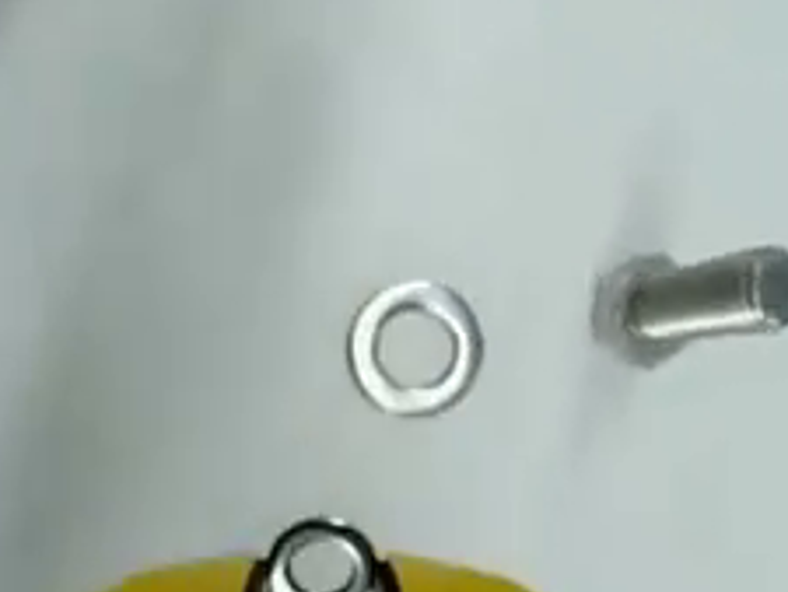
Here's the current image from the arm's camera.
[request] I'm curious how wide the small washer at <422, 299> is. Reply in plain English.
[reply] 1.4 in, roughly.
